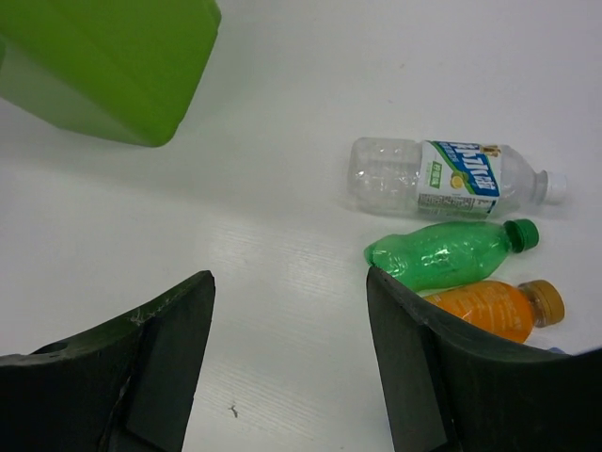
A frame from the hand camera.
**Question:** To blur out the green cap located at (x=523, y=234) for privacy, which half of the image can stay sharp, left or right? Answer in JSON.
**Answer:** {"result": "left"}

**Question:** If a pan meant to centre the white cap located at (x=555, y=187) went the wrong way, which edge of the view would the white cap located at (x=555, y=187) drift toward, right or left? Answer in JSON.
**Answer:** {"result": "right"}

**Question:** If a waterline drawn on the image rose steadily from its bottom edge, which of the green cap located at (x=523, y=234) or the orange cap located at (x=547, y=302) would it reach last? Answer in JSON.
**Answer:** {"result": "the green cap"}

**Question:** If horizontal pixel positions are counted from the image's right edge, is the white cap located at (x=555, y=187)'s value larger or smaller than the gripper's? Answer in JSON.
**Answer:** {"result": "smaller"}

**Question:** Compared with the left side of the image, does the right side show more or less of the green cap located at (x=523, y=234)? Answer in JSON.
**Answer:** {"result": "more"}

